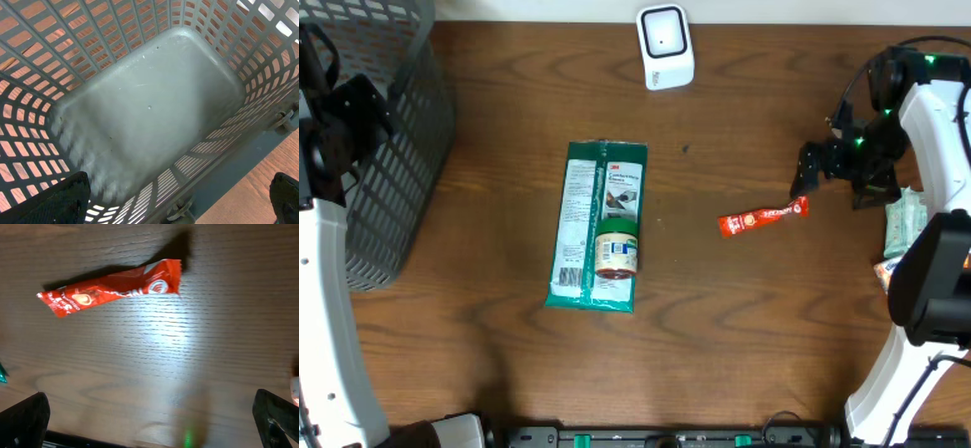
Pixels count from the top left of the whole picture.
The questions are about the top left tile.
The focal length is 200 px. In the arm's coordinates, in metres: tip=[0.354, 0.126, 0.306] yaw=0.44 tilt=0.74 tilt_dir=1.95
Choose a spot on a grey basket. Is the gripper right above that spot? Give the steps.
Grey basket: at (146, 105)
Where the gripper would land: (168, 174)
Error right in the picture ≈ -0.045 m
Error up in the picture ≈ 0.130 m
Picture right, in the arm's axes = (cos(yaw), sin(yaw)) = (cos(0.44), sin(0.44)) = (0.905, 0.426)
Picture up, in the arm's axes = (-sin(yaw), cos(yaw)) = (-0.426, 0.905)
Move = error right * picture right + error up * picture up = -0.045 * (0.905, 0.426) + 0.130 * (-0.426, 0.905) = (-0.096, 0.098) m
Goal = tip + move = (0.354, 0.126) + (-0.096, 0.098) = (0.258, 0.224) m
Length of the move = sqrt((-0.096)^2 + 0.098^2) = 0.137 m
Lined up (within 0.02 m)? 0.137 >= 0.02, so no
